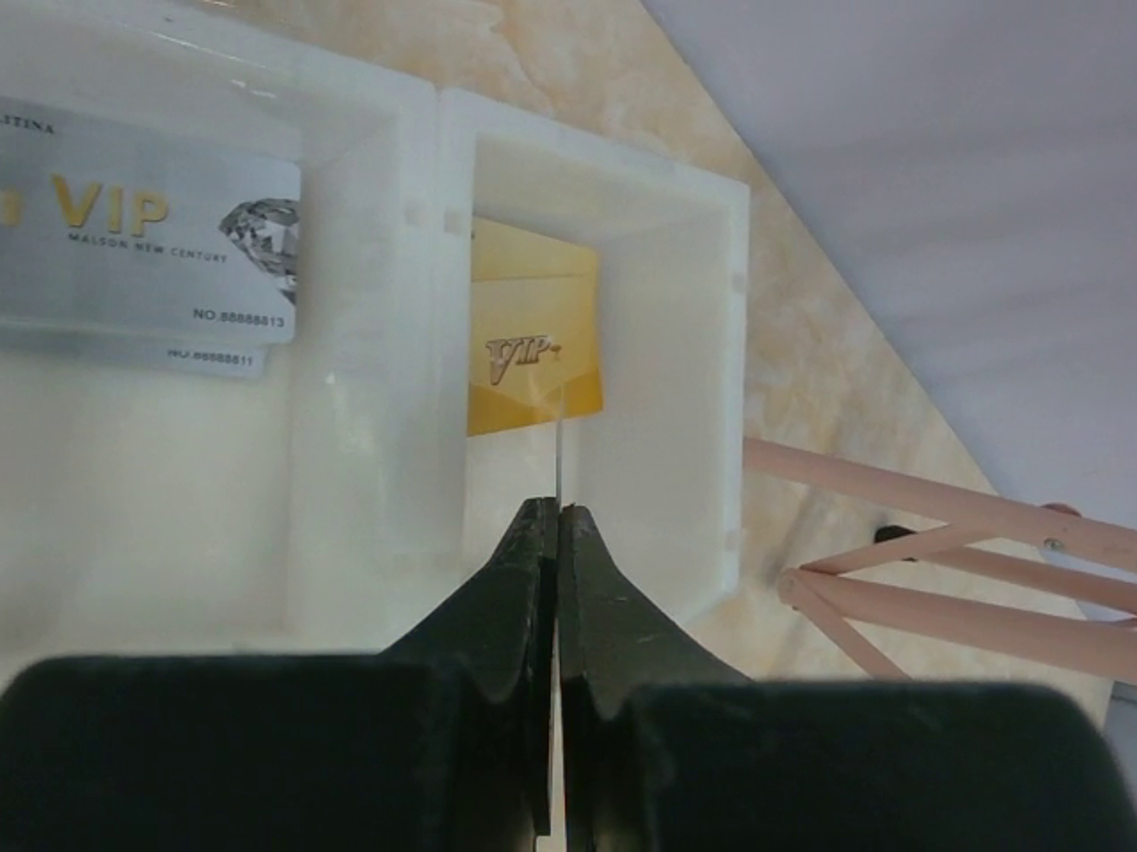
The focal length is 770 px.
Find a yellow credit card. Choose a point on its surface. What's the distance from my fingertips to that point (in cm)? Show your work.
Where the fingertips would meet: at (554, 526), depth ≈ 14.9 cm
Yellow credit card: at (533, 332), depth ≈ 28.5 cm
Ahead = object depth − fingertip depth = 28.5 − 14.9 = 13.6 cm
Right of the fingertips ≈ -0.8 cm
Down from the fingertips ≈ -5.4 cm
Straight-line distance = √(ahead² + right² + down²) = √(13.6² + (-0.8)² + (-5.4)²) = 14.7 cm
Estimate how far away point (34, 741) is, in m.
0.03
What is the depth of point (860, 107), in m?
0.35
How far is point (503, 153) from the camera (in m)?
0.22
